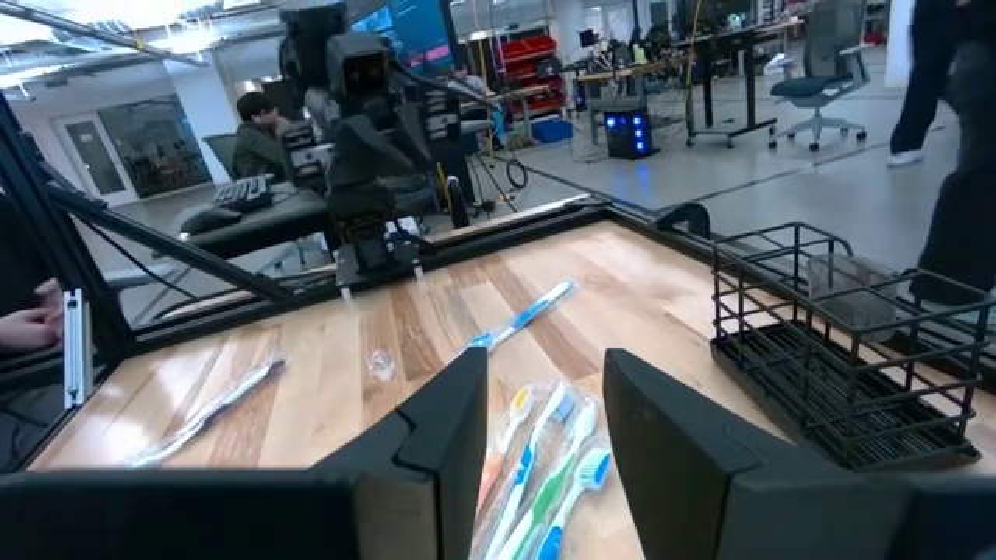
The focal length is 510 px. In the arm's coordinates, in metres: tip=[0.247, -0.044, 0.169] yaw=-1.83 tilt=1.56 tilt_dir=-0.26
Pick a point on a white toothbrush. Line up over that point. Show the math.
White toothbrush: at (582, 428)
Where the gripper would land: below the image
Gap right in the image ~ 0.014 m
Gap up in the image ~ 0.206 m
Image right, in the arm's axes = (cos(yaw), sin(yaw)) = (cos(-1.83), sin(-1.83)) = (-0.256, -0.967)
Image up, in the arm's axes = (-sin(yaw), cos(yaw)) = (0.967, -0.256)
Move = gap right * image right + gap up * image up = 0.014 * (-0.256, -0.967) + 0.206 * (0.967, -0.256) = (0.196, -0.066) m
Goal = tip + move = (0.247, -0.044) + (0.196, -0.066) = (0.443, -0.110) m
Length of the move = sqrt(0.196**2 + (-0.066)**2) = 0.207 m
Already lined up (within 0.02 m)? 0.207 >= 0.02, so no
